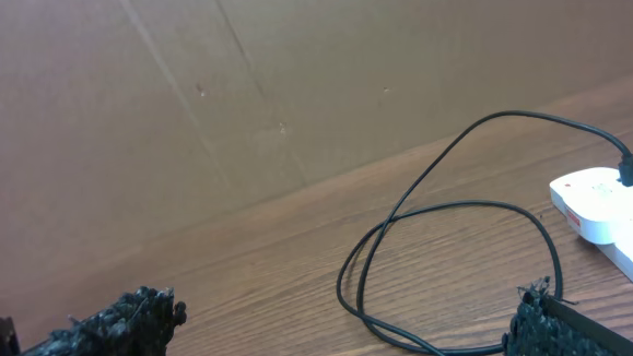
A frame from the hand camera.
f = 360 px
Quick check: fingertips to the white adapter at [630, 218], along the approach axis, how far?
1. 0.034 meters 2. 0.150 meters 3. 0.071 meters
2.
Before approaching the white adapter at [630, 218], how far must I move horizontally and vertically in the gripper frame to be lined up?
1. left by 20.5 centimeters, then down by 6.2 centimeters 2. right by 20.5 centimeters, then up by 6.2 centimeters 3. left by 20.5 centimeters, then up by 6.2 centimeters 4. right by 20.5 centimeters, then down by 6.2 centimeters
4.
